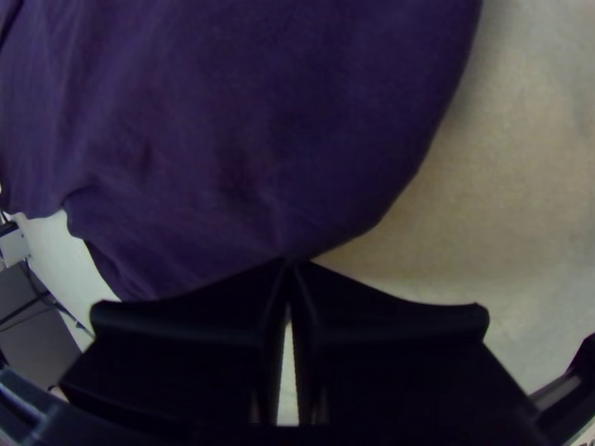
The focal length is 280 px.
camera to point column 378, row 181 distance pls
Report lengths in cm.
8.5 cm
How far into the scene is point column 467, row 68, counting from the camera (cm)?
6.5 cm
What is the distance between the camera and point column 160, row 196 (cm)?
11.9 cm
Depth estimate for point column 297, row 221, please. Report lengths in cm.
9.9 cm
What's the distance to point column 478, row 261 from the camera position (cm)?
9.0 cm
How long would a straight line from point column 478, row 261 to point column 104, row 130 be (cm)?
18.0 cm
For this image, determine the depth of point column 104, row 130. Report lengths in cm.
11.6 cm
How distant is point column 378, row 181 from point column 297, row 221 (cm)?
3.2 cm
